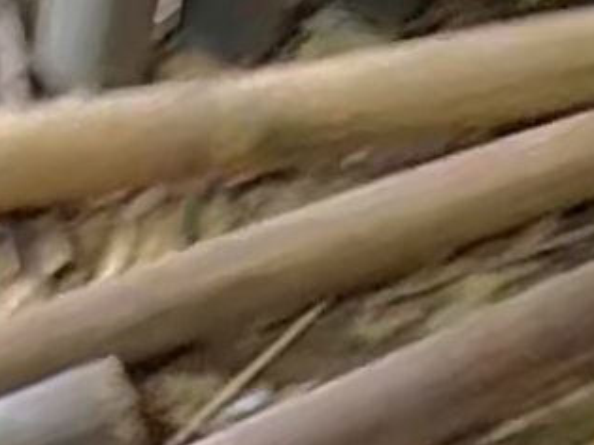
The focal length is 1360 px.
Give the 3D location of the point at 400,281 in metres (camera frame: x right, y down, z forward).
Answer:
(0.057, 0.033, 0.763)

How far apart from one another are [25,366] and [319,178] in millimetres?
219

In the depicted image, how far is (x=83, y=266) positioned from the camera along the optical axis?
2.497 feet

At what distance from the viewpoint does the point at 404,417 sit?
65.6 cm

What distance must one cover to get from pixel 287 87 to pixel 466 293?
147 mm

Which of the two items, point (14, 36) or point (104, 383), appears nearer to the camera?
point (104, 383)

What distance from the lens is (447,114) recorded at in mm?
779

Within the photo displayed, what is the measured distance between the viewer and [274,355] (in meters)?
0.726

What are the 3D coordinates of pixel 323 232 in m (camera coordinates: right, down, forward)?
(0.014, 0.006, 0.730)

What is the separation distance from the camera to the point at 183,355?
713 mm

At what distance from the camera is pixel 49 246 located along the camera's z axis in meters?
0.753

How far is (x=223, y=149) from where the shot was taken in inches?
29.47

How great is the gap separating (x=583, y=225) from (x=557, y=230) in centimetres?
1.6

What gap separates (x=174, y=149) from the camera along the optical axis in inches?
29.37

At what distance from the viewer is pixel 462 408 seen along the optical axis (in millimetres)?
675

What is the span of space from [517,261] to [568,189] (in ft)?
0.159

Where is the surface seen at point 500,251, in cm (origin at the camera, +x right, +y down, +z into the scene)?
(11.4, 1.7, 77.5)

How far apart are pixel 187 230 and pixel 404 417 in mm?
199
